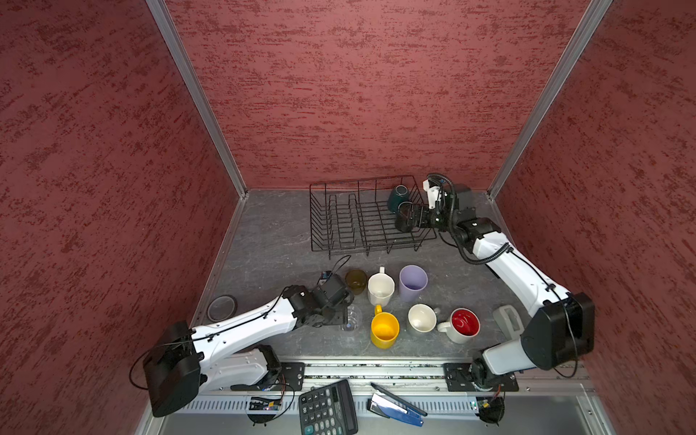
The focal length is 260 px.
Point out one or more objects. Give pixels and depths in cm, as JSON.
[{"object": "dark green ceramic mug", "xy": [400, 194], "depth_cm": 105.0}, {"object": "lilac plastic cup", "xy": [414, 278], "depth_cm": 85.4}, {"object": "white mug red inside", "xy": [463, 324], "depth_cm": 83.6}, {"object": "yellow mug", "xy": [385, 327], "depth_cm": 83.3}, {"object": "cream white mug", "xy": [421, 317], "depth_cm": 82.7}, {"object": "black calculator", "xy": [329, 409], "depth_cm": 68.7}]
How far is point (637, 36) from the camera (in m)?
0.636
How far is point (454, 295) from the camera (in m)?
0.925
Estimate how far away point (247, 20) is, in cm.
75.1
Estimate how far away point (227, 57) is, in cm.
82.7
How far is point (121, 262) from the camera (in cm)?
62.9
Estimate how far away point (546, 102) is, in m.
0.923
